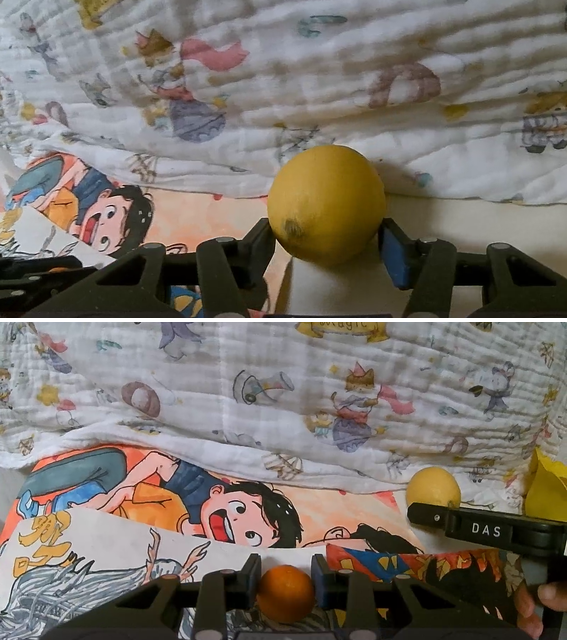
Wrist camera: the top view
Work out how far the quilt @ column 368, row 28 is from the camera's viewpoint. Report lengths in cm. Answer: 14.1 cm
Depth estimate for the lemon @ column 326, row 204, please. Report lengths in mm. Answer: 120 mm
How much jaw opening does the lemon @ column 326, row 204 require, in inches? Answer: 1.8 in
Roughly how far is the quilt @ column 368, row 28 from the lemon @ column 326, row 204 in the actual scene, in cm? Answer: 7.9 cm
